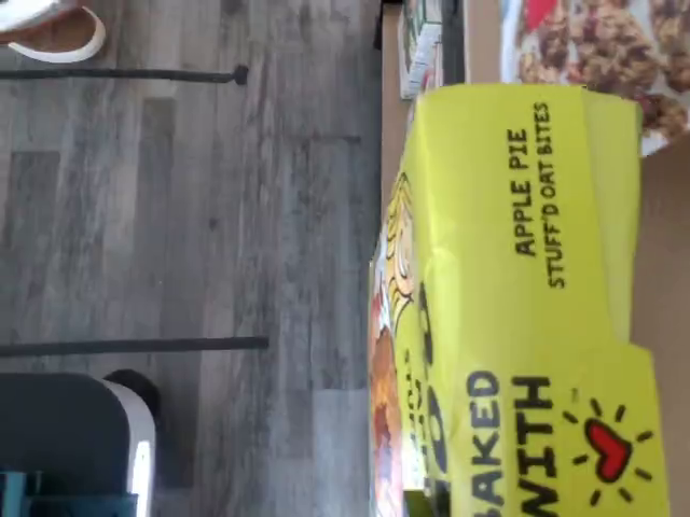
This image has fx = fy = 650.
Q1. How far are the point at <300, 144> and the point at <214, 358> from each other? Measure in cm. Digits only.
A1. 38.3

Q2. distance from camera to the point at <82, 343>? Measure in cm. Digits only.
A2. 100.5

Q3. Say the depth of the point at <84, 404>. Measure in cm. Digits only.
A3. 65.2

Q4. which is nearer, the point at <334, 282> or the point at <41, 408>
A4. point at <41, 408>

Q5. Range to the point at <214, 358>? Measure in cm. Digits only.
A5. 100.5

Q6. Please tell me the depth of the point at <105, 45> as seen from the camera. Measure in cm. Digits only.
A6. 113.8

